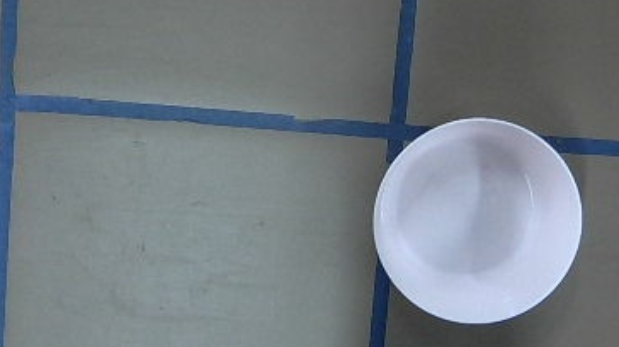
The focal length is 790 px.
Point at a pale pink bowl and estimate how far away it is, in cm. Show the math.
Pixel: (480, 221)
Endpoints: (373, 221), (582, 221)
Span in the image = 582 - 373 = 209 px
Actual span ~ 12.1 cm
Depth = focal length * actual span / span in the image = 790 * 12.1 / 209 = 45.7 cm
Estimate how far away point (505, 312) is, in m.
0.464
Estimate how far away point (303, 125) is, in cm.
49.3
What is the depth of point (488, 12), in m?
0.488
